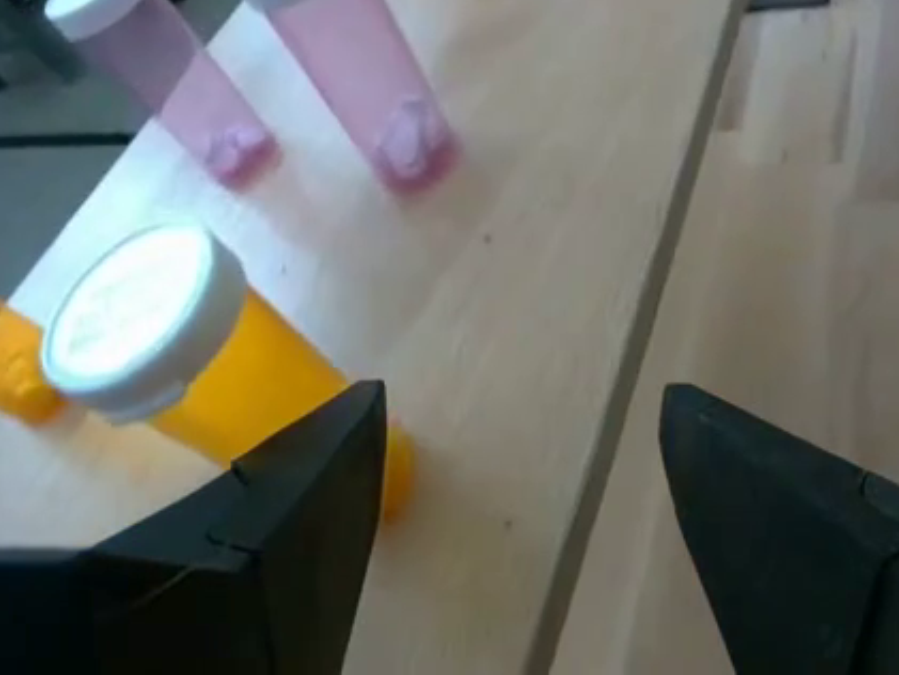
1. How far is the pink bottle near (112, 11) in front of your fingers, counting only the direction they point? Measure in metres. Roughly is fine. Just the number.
0.08
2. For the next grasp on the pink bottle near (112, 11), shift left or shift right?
left
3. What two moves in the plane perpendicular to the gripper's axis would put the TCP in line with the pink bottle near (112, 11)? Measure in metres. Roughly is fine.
left by 0.10; up by 0.06
